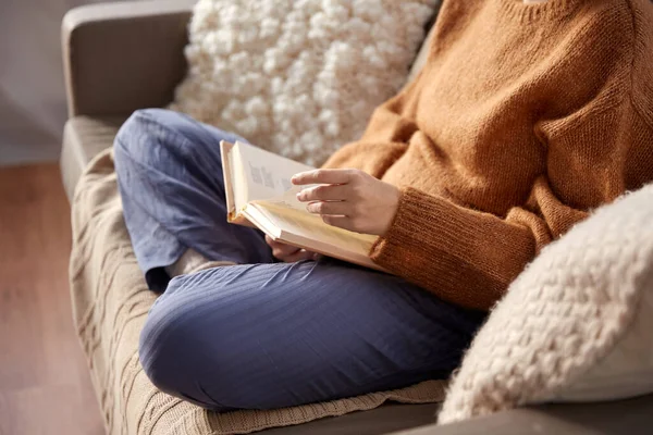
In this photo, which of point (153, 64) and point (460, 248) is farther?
point (153, 64)

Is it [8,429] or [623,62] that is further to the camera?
[8,429]

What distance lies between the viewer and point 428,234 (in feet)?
3.30

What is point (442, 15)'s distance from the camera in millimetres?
1345

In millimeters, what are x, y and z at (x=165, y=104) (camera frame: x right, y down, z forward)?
(-326, -229, 1753)

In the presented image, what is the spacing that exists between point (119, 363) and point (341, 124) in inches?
25.0

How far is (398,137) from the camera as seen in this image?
1.36 metres

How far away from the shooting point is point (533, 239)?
104cm

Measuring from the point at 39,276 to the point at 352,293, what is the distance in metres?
1.11

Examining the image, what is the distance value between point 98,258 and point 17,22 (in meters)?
1.13

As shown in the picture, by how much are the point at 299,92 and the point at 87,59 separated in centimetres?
42

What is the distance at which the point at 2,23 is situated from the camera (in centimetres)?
224

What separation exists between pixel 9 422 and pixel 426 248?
35.0 inches

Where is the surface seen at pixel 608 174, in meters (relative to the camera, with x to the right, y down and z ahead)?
(0.33, -0.05, 1.00)

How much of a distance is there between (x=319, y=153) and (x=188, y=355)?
0.70 metres

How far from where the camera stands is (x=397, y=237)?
3.29ft

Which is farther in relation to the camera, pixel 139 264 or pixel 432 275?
pixel 139 264

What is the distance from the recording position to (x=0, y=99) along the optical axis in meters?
2.29

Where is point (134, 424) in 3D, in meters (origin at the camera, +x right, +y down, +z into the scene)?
(-0.24, 0.26, 1.06)

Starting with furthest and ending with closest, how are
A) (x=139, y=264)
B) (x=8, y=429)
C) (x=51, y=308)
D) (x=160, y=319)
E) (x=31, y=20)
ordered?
(x=31, y=20), (x=51, y=308), (x=8, y=429), (x=139, y=264), (x=160, y=319)

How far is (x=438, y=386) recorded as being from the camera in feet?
3.49

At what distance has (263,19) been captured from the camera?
162cm

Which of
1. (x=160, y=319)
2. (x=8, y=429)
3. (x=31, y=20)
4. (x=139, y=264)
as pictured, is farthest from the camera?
(x=31, y=20)
